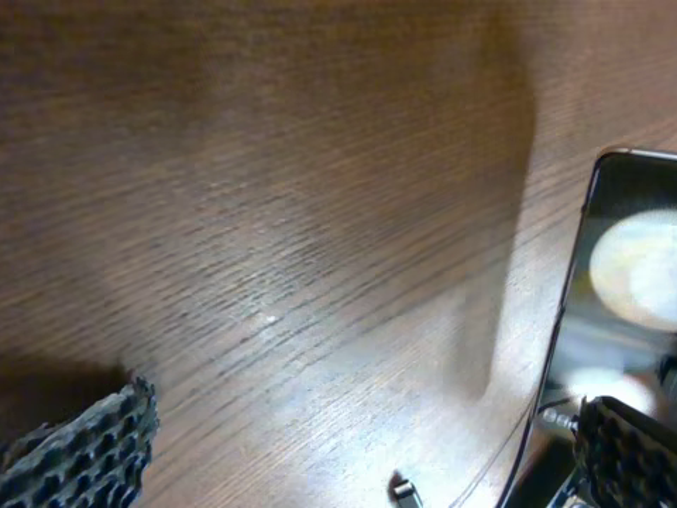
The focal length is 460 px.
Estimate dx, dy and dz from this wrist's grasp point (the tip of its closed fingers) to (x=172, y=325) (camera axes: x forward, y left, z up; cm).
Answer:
(0.6, 4.2, 1.9)

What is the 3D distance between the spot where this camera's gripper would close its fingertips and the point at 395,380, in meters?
0.085

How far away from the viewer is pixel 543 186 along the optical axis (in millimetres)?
202

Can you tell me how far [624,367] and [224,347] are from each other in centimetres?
18.7

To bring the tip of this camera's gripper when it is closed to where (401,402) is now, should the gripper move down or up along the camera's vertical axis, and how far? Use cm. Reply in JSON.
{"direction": "down", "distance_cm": 2.8}

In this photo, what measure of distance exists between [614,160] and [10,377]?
18.2 cm

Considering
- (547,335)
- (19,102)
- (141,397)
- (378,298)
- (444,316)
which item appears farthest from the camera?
(547,335)

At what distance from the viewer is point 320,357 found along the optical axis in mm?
140

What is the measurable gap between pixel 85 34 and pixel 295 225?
0.057 m

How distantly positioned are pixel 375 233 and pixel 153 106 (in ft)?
0.236

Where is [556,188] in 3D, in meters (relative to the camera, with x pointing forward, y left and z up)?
(0.213, -0.106, 0.032)

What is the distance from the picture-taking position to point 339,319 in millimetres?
139

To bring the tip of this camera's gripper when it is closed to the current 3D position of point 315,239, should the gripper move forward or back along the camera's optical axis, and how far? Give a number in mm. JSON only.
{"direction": "forward", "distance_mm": 25}

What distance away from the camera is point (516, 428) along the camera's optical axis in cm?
33.4

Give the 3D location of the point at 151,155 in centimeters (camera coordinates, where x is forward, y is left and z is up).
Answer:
(8.4, 3.3, 1.7)

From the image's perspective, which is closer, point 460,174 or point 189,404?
point 189,404

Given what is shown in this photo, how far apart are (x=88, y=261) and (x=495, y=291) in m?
0.174

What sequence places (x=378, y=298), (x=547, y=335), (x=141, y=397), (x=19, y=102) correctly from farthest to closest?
(x=547, y=335) > (x=378, y=298) > (x=141, y=397) > (x=19, y=102)

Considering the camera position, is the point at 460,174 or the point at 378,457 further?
the point at 378,457

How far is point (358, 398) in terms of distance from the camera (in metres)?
0.164

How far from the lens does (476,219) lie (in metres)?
0.172

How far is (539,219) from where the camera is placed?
0.214 metres

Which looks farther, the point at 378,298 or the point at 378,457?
the point at 378,457

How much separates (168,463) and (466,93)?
0.131 m

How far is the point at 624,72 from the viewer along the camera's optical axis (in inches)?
8.58

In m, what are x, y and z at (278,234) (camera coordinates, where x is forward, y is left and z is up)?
(0.111, 0.014, 0.005)

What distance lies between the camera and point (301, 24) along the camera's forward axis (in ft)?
0.306
